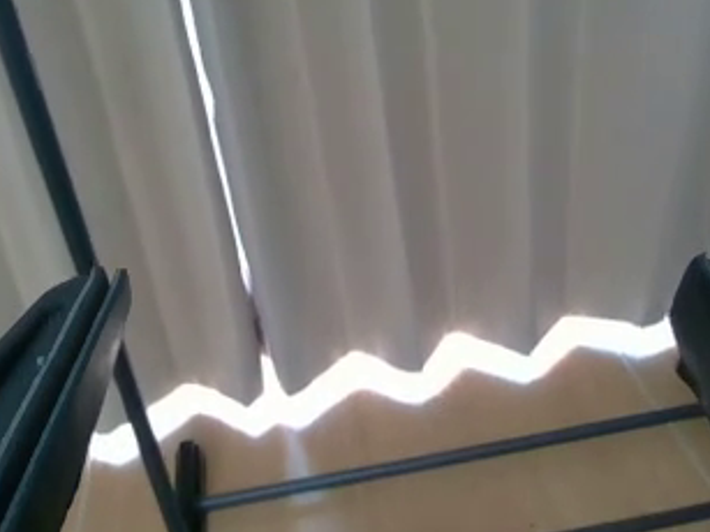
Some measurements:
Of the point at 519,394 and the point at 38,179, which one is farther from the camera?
the point at 519,394

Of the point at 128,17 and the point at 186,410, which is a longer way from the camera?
the point at 186,410

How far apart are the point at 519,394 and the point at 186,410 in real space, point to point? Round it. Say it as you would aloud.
fifty-one centimetres

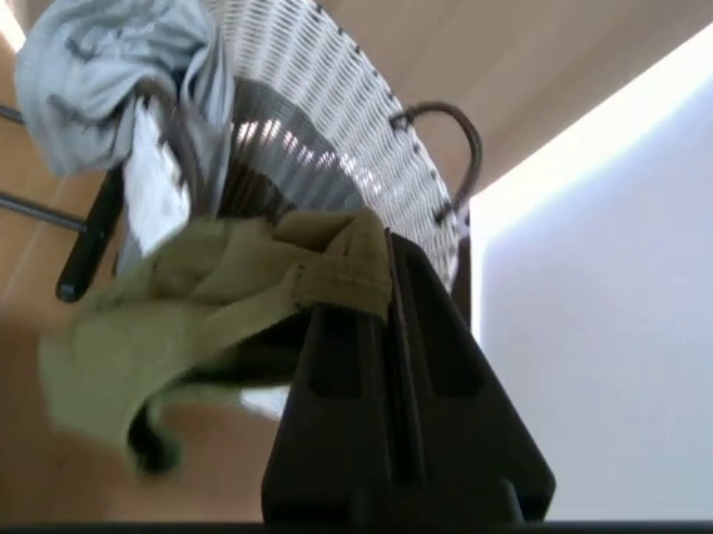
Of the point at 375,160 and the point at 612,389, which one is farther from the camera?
the point at 612,389

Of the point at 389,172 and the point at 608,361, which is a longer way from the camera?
the point at 608,361

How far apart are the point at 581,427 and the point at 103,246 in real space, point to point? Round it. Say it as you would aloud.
seventy-nine centimetres

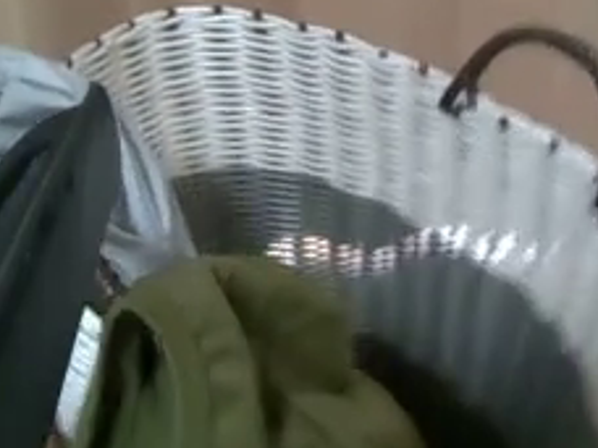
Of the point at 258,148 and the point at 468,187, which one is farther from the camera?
the point at 258,148

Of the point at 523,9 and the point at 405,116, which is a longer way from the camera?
the point at 523,9

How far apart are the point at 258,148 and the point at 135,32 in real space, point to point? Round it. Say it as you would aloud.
thirteen centimetres

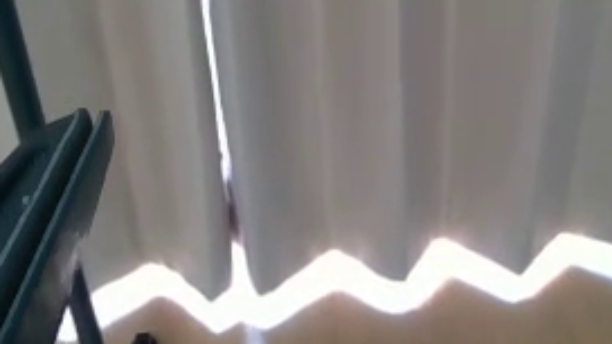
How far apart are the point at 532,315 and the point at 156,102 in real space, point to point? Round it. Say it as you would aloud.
fifty-eight centimetres

